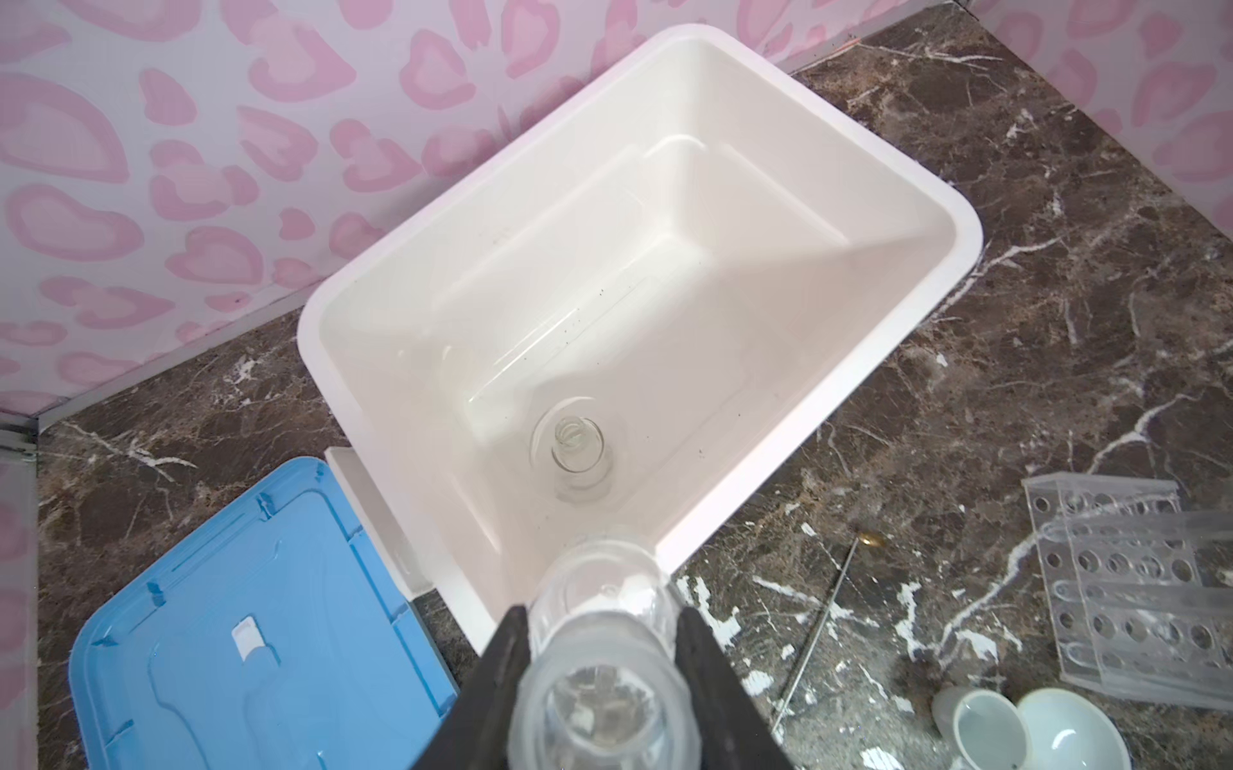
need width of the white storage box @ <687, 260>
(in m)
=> Roughly 0.325 metres.
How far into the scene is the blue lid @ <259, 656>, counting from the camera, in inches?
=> Roughly 13.7 inches.
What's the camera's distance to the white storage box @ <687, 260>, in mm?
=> I'd estimate 430 millimetres.
